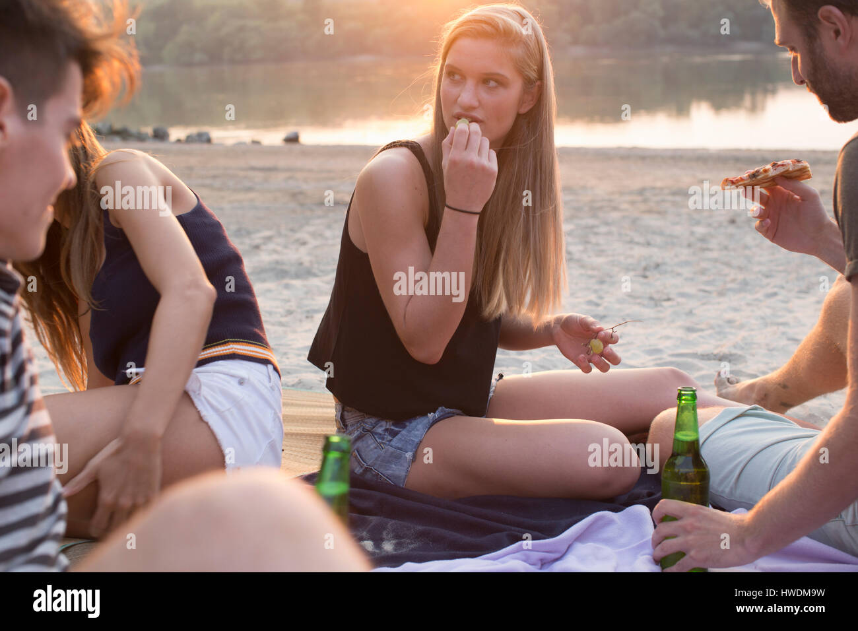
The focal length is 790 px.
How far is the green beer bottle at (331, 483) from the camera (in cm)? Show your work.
Edges: (350, 437), (343, 522)
Real span ≈ 15.0 cm
Span in the image = √((350 − 343)² + (522 − 437)²) = 85 px
Distance = focal length × real span ÷ span in the image = 790 × 15.0 ÷ 85 = 139.4 cm
